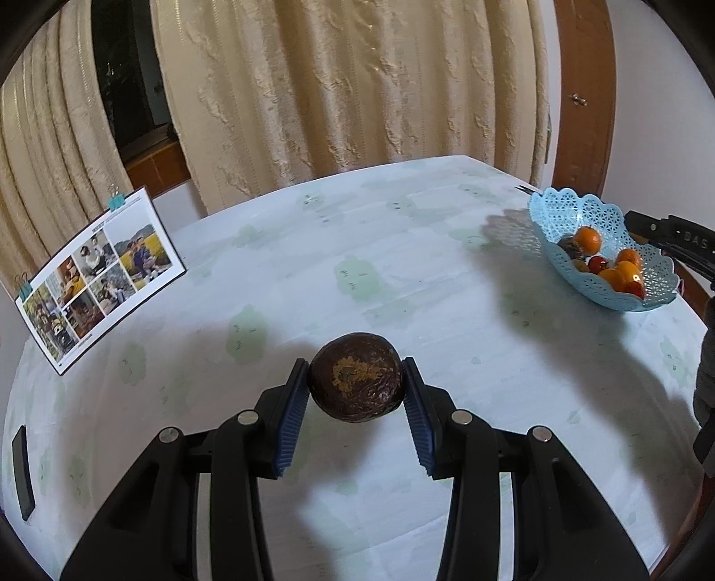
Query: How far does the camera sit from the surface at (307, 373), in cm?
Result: Estimated at 11.2 cm.
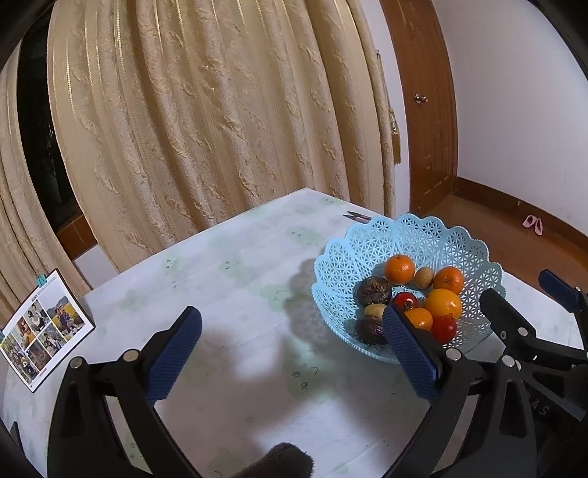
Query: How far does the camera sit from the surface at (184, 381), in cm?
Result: Estimated at 20.5 cm.
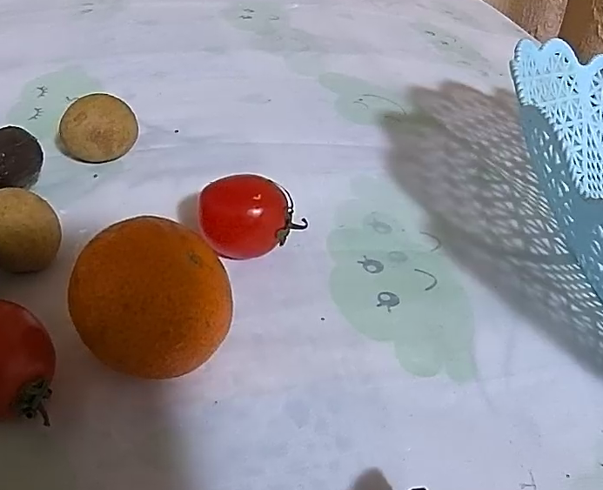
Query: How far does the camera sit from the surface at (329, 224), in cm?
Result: Estimated at 18.2 cm.
